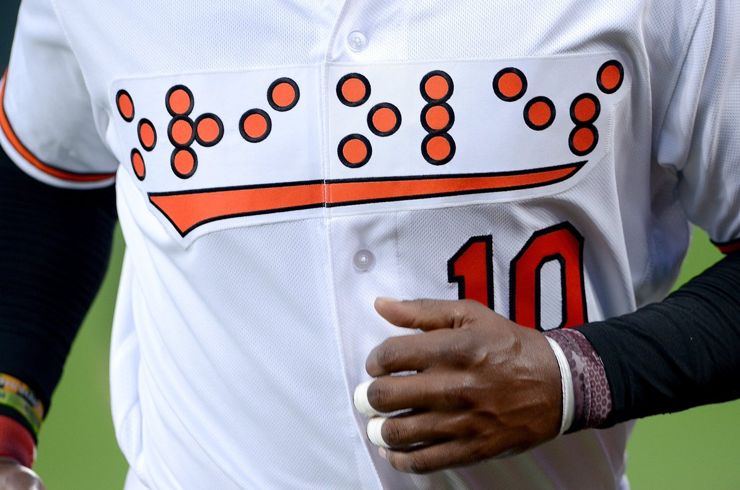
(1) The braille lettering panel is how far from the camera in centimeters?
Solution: about 75.6 cm
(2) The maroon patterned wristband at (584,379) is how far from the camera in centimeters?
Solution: about 75.8 cm
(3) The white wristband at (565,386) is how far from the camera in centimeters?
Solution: about 75.2 cm
